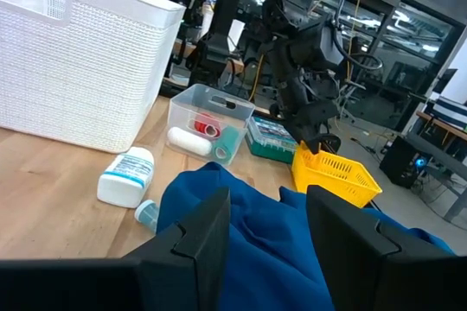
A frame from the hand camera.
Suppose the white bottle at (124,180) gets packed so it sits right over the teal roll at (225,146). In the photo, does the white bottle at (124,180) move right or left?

right

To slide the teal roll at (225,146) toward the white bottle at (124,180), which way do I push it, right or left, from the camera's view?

left

